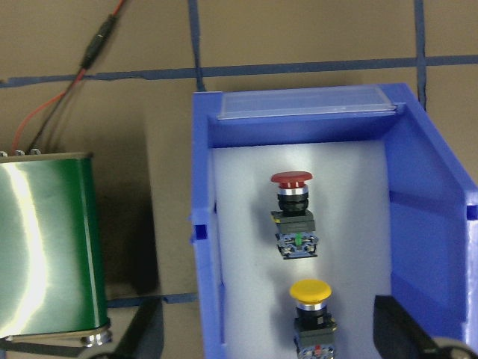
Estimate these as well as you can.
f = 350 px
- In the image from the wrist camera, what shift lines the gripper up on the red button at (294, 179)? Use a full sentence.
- Aligning the claw with the red button at (294, 179) in the tool frame takes 4 cm to the right and 4 cm up.
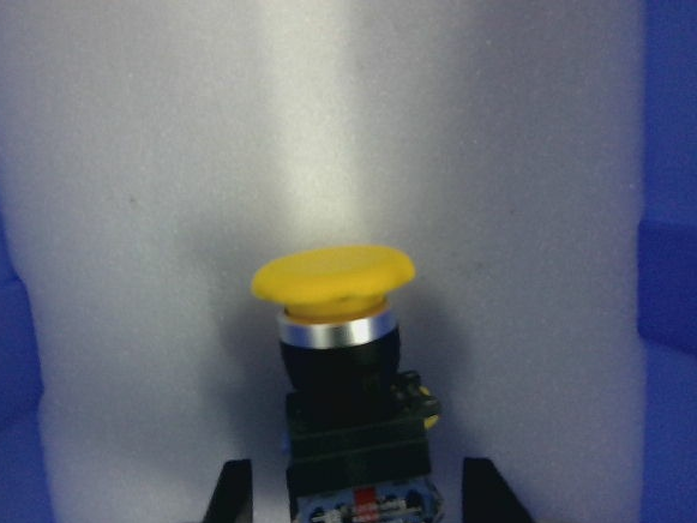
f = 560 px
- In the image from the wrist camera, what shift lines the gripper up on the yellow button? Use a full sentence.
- Aligning the claw with the yellow button in the tool frame takes 1 cm to the left and 6 cm up.
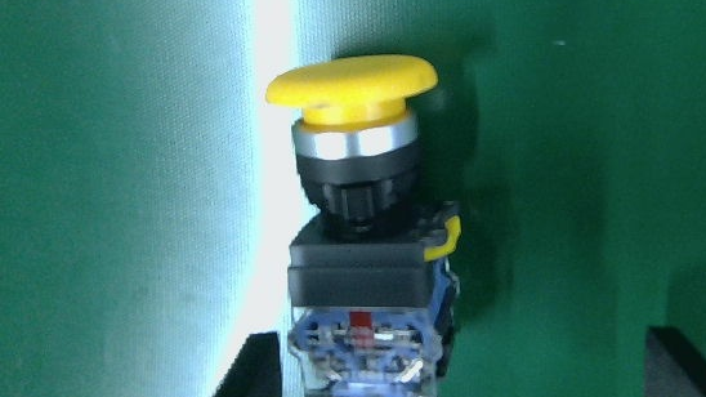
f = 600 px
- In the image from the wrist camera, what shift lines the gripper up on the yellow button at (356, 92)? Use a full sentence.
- Aligning the claw with the yellow button at (356, 92) in the tool frame takes 2 cm to the left and 7 cm up.
